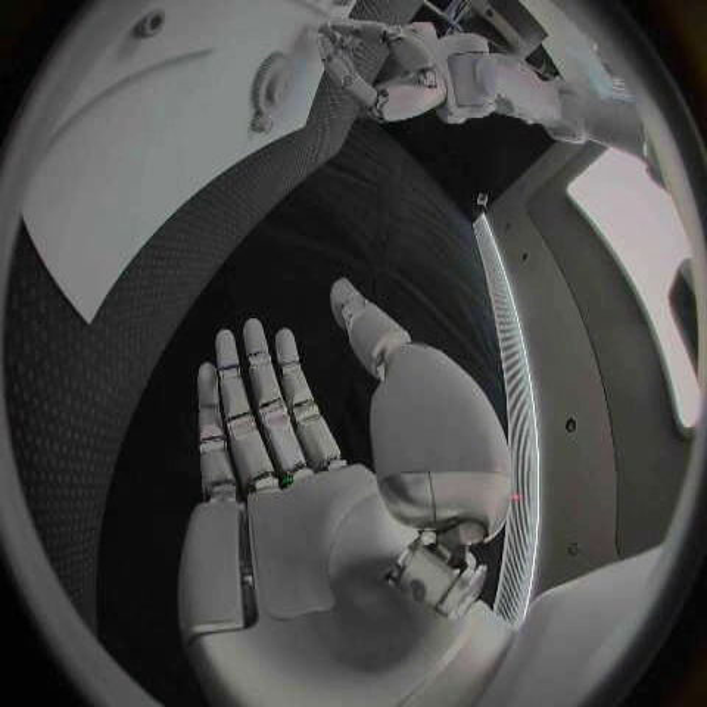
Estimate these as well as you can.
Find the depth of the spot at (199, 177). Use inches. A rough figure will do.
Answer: 5 inches.
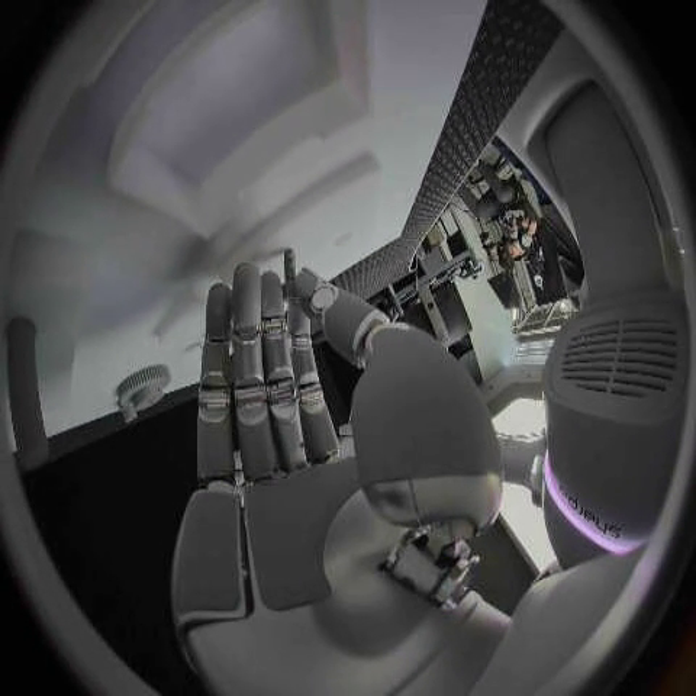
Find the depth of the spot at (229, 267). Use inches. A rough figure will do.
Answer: 4 inches.
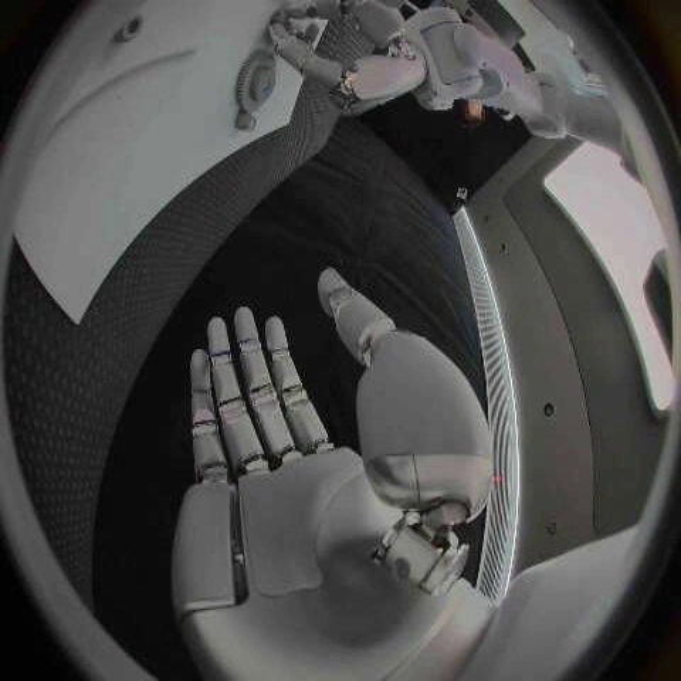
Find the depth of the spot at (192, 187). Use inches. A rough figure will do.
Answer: 6 inches.
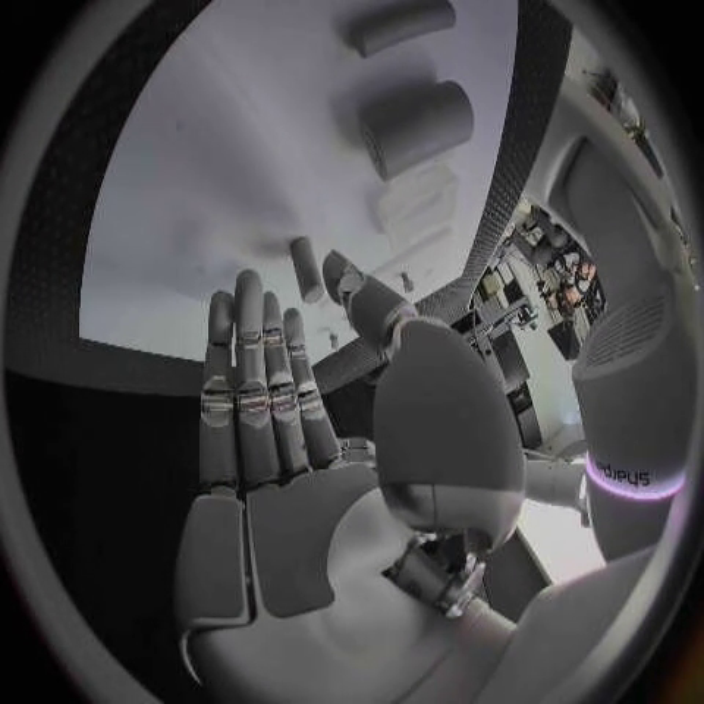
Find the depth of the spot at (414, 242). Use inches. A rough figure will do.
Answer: 8 inches.
